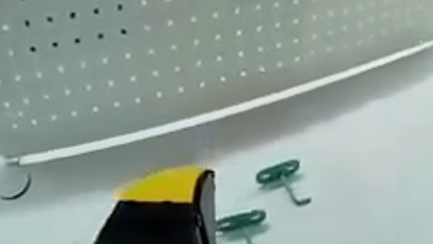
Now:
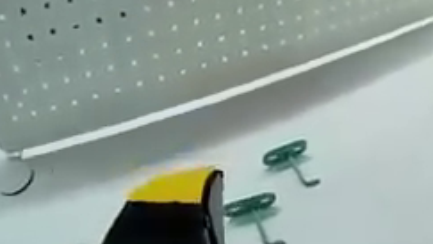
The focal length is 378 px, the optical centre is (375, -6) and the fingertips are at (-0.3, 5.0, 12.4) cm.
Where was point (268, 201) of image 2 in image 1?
[258, 218]
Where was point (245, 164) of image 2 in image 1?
[237, 182]
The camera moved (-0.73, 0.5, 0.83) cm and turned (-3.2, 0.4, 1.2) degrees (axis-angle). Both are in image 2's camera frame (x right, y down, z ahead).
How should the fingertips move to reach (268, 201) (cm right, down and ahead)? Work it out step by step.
Match in image 1: (258, 218)
Lens distortion: too large to triangulate
Depth ≈ 25.7 cm
Right of the camera ≈ -8.4 cm
Down from the camera ≈ 16.3 cm
From the fingertips = (right, down, depth) - fingertips = (-8.4, 16.3, 25.7) - (-0.3, 5.0, 12.4) = (-8.1, 11.3, 13.3) cm
Between the fingers? no
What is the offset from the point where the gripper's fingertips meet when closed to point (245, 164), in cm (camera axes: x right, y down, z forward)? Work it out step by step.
Match in image 1: (237, 182)
Lens distortion: too large to triangulate
Depth ≈ 30.7 cm
Right of the camera ≈ -11.9 cm
Down from the camera ≈ 15.6 cm
From the fingertips = (right, down, depth) - fingertips = (-11.9, 15.6, 30.7) - (-0.3, 5.0, 12.4) = (-11.6, 10.6, 18.3) cm
Between the fingers? no
